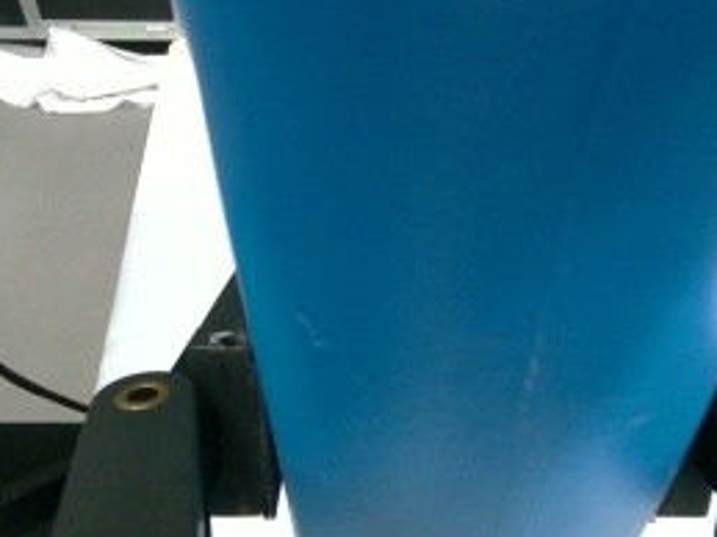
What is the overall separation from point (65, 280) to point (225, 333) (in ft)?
4.21

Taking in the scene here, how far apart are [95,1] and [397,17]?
207.0cm

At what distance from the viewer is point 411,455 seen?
0.216ft

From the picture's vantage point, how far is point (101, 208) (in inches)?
55.15

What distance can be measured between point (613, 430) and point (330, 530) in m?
0.04

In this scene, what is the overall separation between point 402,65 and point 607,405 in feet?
0.13

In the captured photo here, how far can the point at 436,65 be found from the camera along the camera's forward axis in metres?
0.04

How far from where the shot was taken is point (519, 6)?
0.04m

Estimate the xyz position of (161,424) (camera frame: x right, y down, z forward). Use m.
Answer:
(-0.022, 0.017, 0.067)

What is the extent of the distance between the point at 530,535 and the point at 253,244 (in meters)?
0.05

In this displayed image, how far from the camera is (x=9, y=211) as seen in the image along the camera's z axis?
1393 mm

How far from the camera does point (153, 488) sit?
0.06 meters

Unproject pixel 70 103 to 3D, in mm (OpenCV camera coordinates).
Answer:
(-828, -476, 1748)

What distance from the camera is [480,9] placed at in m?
0.04

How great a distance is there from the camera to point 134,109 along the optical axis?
173.2 cm

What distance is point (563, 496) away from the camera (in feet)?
0.23

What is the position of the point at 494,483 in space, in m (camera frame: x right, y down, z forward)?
(0.015, 0.024, 0.067)

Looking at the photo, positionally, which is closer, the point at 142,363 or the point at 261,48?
the point at 261,48

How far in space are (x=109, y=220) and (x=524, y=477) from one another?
1436 mm

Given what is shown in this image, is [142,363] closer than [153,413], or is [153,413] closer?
[153,413]

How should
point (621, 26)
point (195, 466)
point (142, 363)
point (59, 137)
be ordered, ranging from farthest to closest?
point (59, 137) → point (142, 363) → point (195, 466) → point (621, 26)

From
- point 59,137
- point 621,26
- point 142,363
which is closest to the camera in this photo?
point 621,26

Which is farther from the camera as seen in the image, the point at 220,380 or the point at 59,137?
the point at 59,137
